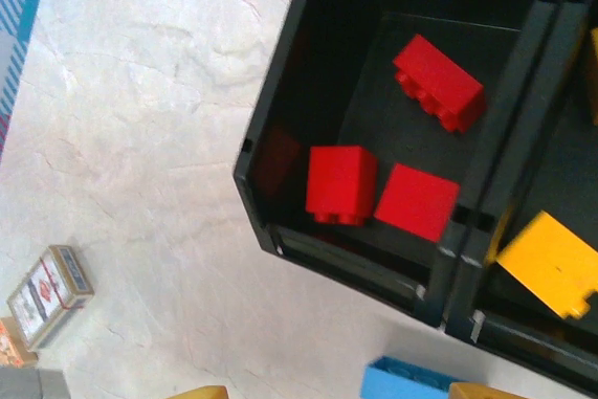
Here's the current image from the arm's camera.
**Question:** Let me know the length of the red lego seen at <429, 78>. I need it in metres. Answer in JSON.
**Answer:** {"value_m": 0.055}

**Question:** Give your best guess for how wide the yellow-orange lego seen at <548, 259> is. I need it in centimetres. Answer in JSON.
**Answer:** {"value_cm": 4.0}

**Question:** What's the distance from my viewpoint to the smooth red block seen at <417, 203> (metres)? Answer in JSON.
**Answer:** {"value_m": 0.215}

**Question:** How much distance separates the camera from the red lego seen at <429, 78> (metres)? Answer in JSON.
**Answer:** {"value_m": 0.216}

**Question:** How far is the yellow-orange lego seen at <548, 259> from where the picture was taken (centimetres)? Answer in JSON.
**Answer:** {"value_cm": 18.8}

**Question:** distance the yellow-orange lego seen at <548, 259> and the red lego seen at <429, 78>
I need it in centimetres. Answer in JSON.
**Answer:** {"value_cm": 11.0}

